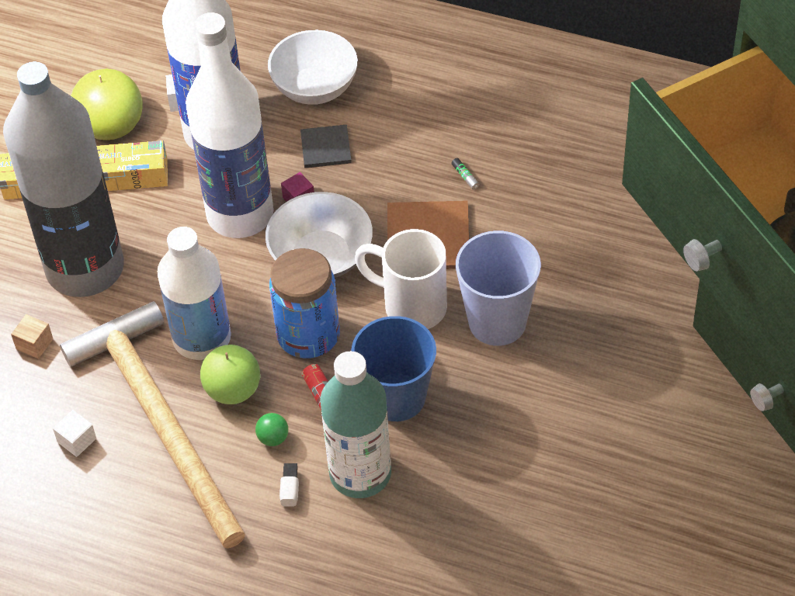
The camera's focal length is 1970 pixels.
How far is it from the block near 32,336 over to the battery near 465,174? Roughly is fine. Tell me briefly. Estimated: 0.5m.
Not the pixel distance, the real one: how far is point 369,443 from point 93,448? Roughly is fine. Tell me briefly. Close to 0.3m.
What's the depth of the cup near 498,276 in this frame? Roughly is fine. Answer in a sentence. The depth is 2.1m.
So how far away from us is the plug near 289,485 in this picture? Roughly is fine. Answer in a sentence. Its depth is about 2.0m.
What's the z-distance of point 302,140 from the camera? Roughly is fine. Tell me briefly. 2.3m, roughly.
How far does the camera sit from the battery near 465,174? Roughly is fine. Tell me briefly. Roughly 2.2m.
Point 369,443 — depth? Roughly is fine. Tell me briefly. Approximately 1.9m.
